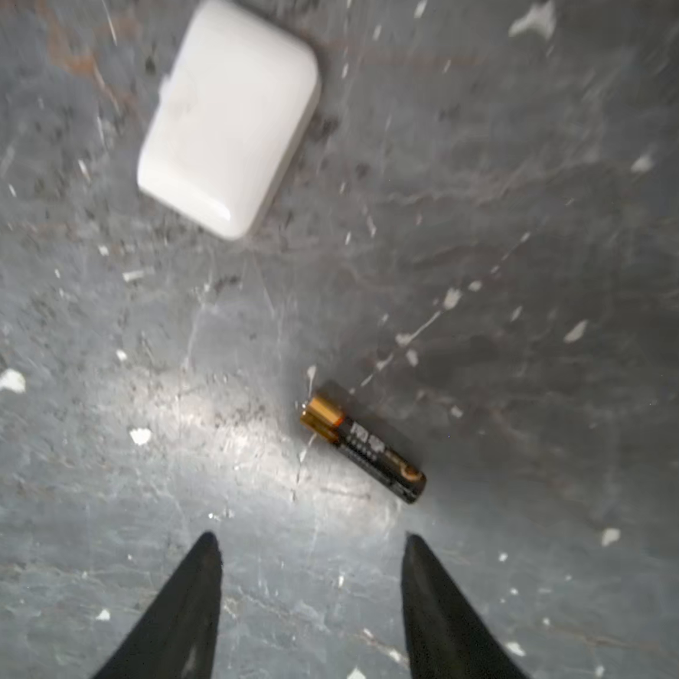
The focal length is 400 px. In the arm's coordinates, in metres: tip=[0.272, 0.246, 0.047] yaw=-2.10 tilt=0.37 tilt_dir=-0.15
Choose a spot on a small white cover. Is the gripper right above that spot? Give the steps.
Small white cover: at (227, 117)
Going straight down, the gripper lands at: (326, 472)
Offset right in the picture ≈ -0.026 m
Offset up in the picture ≈ 0.102 m
Picture right, in the arm's axes = (cos(yaw), sin(yaw)) = (cos(-2.10), sin(-2.10)) = (-0.505, -0.863)
Picture up, in the arm's axes = (-sin(yaw), cos(yaw)) = (0.863, -0.505)
Move = offset right × picture right + offset up × picture up = -0.026 × (-0.505, -0.863) + 0.102 × (0.863, -0.505) = (0.101, -0.029) m
New position = tip + move = (0.272, 0.246) + (0.101, -0.029) = (0.373, 0.217) m
Distance to move = √(0.101² + (-0.029)²) = 0.105 m
Lined up (within 0.02 m)? 0.105 ≥ 0.02, so no
